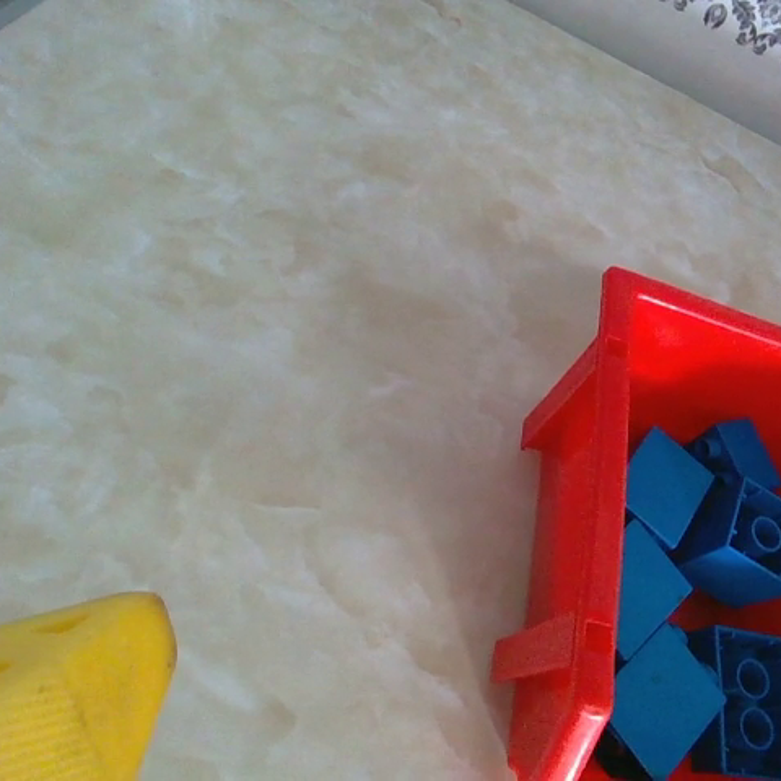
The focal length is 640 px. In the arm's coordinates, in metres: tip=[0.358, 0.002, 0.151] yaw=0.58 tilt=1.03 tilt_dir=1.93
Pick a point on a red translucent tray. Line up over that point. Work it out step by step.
Red translucent tray: pixel (679, 362)
Going straight down, the gripper lands at: (344, 705)
Offset right in the image ≈ 0.105 m
Offset up in the image ≈ 0.119 m
Image right, in the arm's axes = (cos(yaw), sin(yaw)) = (cos(0.58), sin(0.58)) = (0.836, 0.548)
Image up, in the arm's axes = (-sin(yaw), cos(yaw)) = (-0.548, 0.836)
Move = offset right × image right + offset up × image up = 0.105 × (0.836, 0.548) + 0.119 × (-0.548, 0.836) = (0.023, 0.157) m
Goal = tip + move = (0.358, 0.002) + (0.023, 0.157) = (0.381, 0.159) m
Distance to move = √(0.023² + 0.157²) = 0.159 m
Already lined up (within 0.02 m)? 0.159 ≥ 0.02, so no
